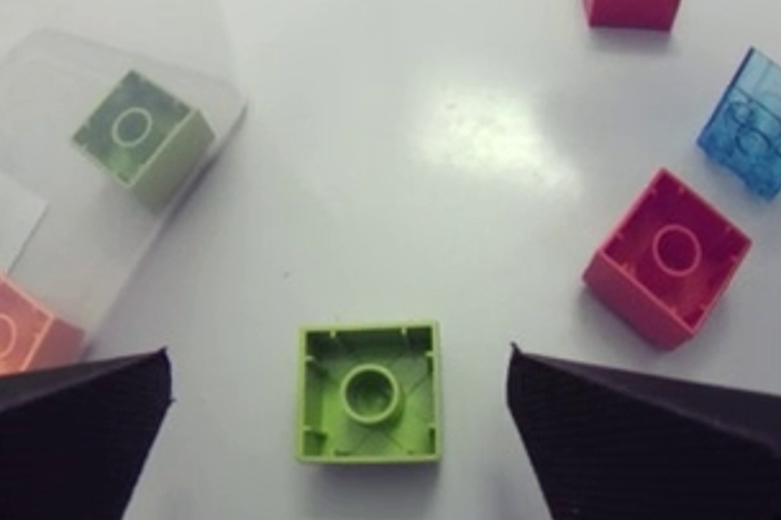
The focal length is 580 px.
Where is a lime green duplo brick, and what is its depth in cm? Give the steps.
Position in the image: (370, 365)
Opposite edges: (298, 393), (439, 393)
Size in pixels = 439 − 298 = 141 px
True size ≈ 3.2 cm
Depth = focal length × true size ÷ size in pixels = 580 × 3.2 ÷ 141 = 13.2 cm
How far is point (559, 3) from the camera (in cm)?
18.6
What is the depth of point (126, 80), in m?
0.131
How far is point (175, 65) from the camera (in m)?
0.145
